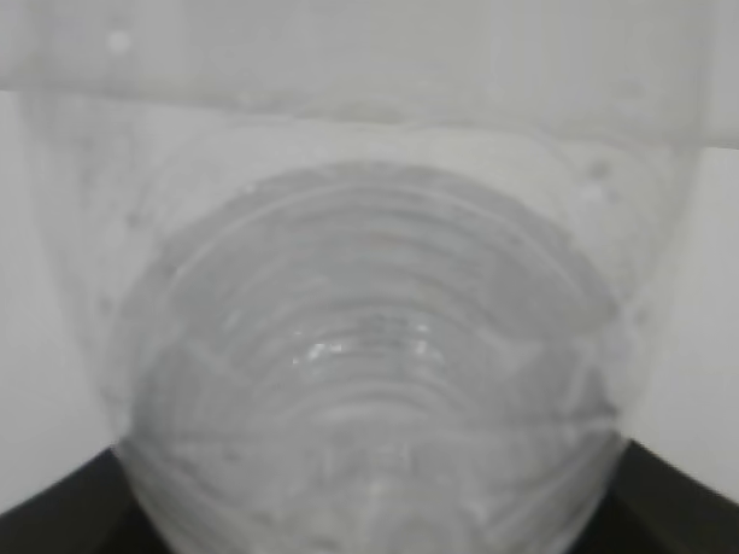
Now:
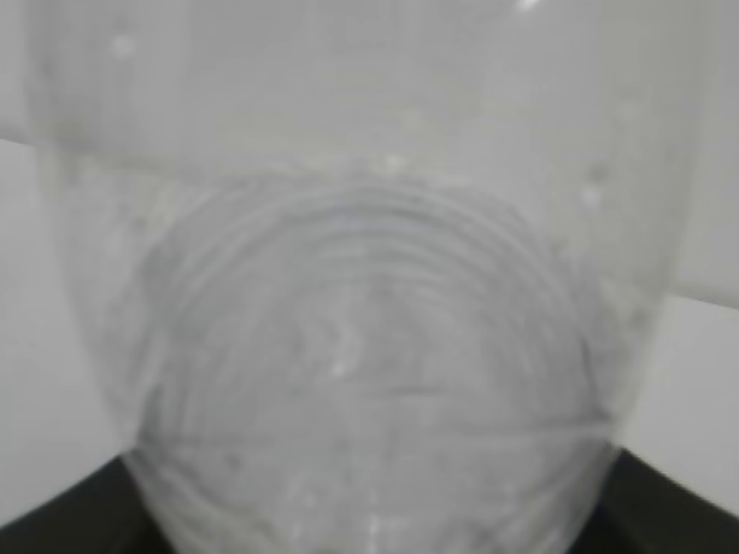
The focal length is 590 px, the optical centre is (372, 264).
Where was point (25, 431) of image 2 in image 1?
out of view
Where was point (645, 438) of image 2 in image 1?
[674, 292]
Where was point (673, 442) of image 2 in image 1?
[707, 292]
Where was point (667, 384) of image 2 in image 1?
[690, 234]
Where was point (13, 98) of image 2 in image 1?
out of view
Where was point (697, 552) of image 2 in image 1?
on the gripper
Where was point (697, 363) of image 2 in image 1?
[721, 210]
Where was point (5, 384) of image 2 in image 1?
out of view
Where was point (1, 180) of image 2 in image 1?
out of view
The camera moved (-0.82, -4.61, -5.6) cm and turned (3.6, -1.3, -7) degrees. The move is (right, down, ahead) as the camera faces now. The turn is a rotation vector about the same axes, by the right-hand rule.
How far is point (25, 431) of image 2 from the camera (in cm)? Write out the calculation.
Same point in image 1: out of view, so can't triangulate
Estimated depth ≈ 29.0 cm
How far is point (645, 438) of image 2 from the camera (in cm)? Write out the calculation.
Same point in image 1: (674, 292)
Lens distortion: small
Corrected for the turn = (674, 292) rotated by (-3.6, 1.3, 7) degrees = (685, 368)
Shift in y = 368 − 438 = -70 px
Pixels from centre = 368 − 264 = 104 px
Depth = (focal length × move down − pixels from centre × move ahead) ÷ shift = (590 × (-4.61) − 104 × (-5.6)) ÷ (-70) = (-2719.9 − (-582.4)) ÷ (-70) = -2137.5 ÷ (-70) = 30.5 cm
